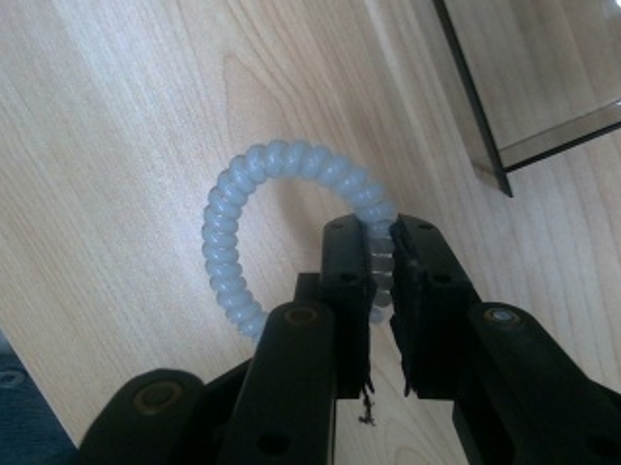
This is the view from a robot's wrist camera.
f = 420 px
Give me the range from the camera to the point at (x=8, y=185). (in cm) No need to be exact. Format: JSON
=> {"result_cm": 16}
Camera-to-wooden table at (x=70, y=146) range? (in cm) No need to be exact. Format: JSON
=> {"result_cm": 16}
Is the point at (x=22, y=51) at less than 30 cm from the camera? Format: JSON
=> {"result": true}
Say whether the point at (x=581, y=250) is located less than 20 cm from the camera that shot this. Format: JSON
=> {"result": true}
